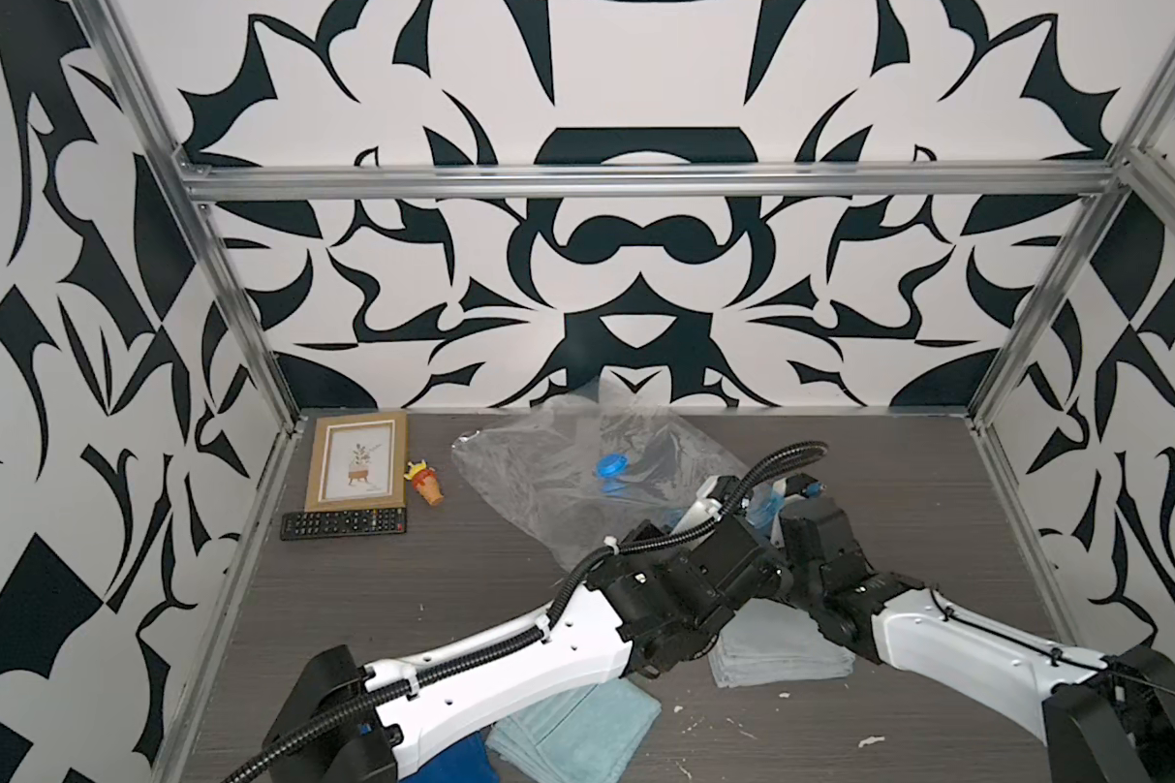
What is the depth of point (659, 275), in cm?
106.9
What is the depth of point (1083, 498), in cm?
101.4
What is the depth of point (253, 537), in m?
1.128
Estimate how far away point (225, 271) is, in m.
1.030
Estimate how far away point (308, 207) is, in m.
0.984
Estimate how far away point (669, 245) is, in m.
1.048
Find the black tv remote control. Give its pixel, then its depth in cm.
(293, 525), 105.1 cm
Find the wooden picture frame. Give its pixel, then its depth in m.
(358, 460), 1.145 m
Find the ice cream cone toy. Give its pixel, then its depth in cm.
(419, 473), 110.3 cm
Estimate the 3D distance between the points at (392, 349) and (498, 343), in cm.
16.9
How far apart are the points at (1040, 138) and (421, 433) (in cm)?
95.8
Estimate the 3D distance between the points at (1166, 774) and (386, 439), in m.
1.031
